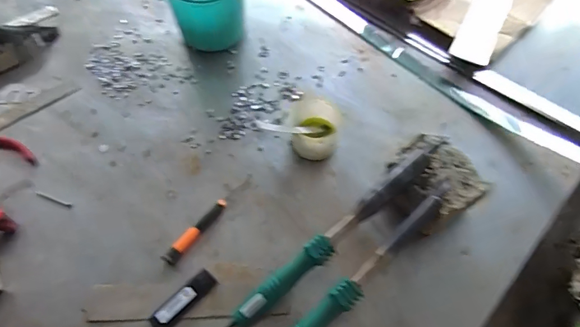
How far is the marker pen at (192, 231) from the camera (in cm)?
48.0
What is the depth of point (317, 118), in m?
0.514
